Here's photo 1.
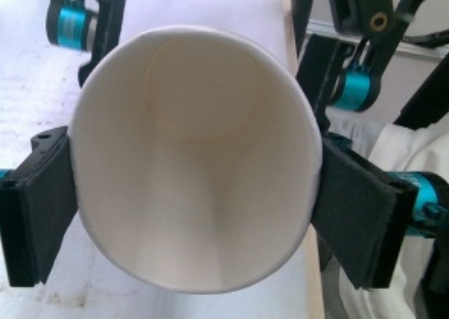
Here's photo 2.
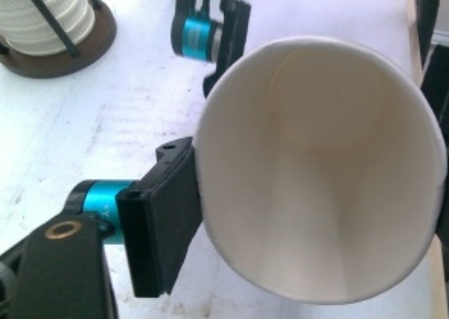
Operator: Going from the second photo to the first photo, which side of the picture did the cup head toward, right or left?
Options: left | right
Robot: left
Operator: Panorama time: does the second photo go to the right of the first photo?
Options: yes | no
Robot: no
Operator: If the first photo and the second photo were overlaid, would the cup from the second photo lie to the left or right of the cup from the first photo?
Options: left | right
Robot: right
